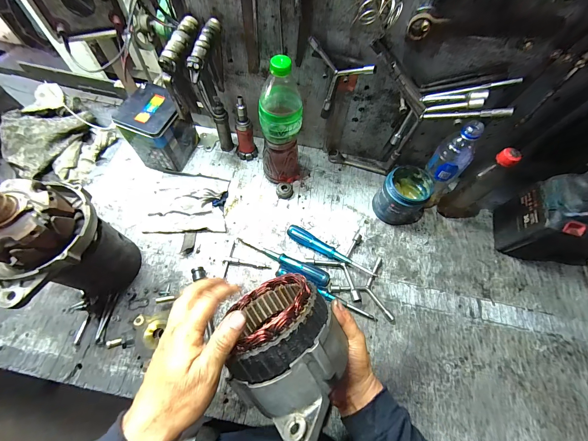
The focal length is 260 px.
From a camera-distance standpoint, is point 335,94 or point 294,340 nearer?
point 294,340

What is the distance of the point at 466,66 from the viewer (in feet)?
1.34

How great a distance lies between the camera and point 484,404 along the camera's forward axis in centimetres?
43.5

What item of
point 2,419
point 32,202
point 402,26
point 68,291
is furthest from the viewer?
point 2,419

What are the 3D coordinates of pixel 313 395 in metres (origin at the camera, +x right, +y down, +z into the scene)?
(0.020, 0.177, 0.259)

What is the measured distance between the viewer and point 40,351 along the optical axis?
43.0cm

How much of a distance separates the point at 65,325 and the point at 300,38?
637 millimetres

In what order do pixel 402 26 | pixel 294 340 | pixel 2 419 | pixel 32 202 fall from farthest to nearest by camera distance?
pixel 2 419
pixel 402 26
pixel 32 202
pixel 294 340

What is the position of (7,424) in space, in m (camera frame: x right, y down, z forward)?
(-1.211, 0.862, 1.081)

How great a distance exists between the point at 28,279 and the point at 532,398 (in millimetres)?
791

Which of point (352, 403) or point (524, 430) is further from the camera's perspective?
point (524, 430)

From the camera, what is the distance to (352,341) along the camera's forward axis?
1.075 ft

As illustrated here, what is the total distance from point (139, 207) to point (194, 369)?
437 millimetres

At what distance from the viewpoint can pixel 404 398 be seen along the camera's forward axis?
1.415 feet

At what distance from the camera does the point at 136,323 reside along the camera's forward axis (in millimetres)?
397

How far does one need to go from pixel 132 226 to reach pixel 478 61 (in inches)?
27.27

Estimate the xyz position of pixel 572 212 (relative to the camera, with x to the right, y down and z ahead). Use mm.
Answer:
(468, -13, 431)

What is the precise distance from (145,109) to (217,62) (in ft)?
0.58

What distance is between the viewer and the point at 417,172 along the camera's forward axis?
0.53 m

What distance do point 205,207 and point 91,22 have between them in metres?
0.35

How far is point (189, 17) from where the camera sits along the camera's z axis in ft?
1.39

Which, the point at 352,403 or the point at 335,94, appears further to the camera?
the point at 335,94

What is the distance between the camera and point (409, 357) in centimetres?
45.9
